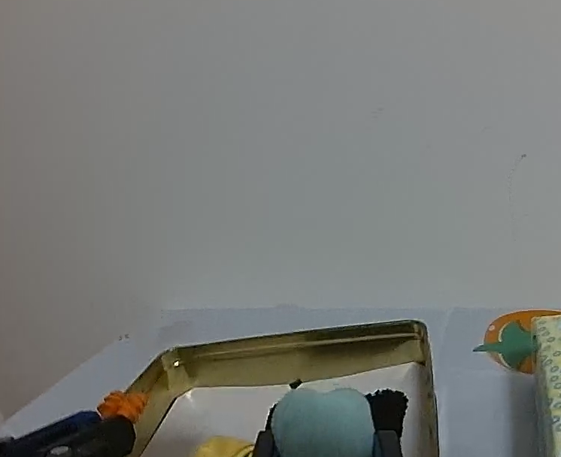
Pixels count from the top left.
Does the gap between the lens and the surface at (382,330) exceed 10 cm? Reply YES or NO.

YES

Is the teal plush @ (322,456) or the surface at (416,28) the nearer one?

teal plush @ (322,456)

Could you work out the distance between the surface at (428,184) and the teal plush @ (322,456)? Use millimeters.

298

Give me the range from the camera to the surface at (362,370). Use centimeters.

29.2

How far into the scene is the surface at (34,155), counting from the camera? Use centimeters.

60.0

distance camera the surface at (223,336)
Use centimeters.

44.8

